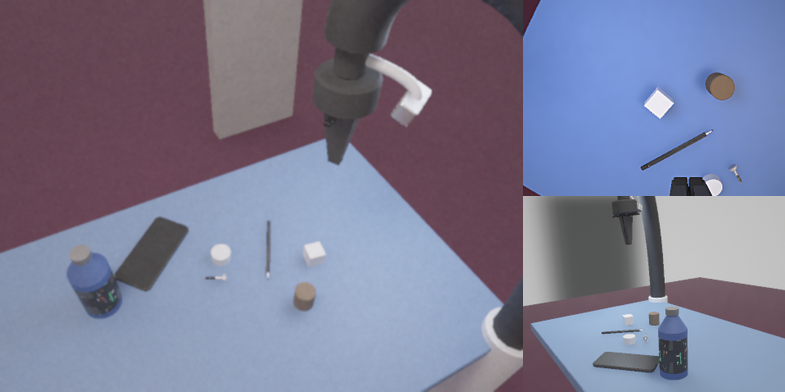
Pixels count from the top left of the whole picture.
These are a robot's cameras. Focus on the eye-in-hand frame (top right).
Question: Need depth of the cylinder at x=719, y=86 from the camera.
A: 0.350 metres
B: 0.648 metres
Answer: A

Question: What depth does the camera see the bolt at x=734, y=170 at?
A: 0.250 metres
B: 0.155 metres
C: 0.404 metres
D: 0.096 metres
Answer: C

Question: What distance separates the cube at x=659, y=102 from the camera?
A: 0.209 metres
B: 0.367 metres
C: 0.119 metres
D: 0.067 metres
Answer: B

